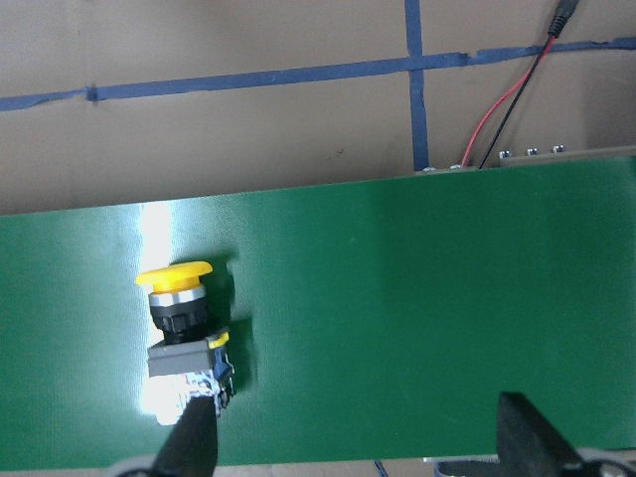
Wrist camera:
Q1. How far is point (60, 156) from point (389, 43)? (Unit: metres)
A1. 0.253 m

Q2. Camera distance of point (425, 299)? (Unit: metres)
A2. 0.251 m

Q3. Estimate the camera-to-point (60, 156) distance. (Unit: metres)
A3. 0.342 m

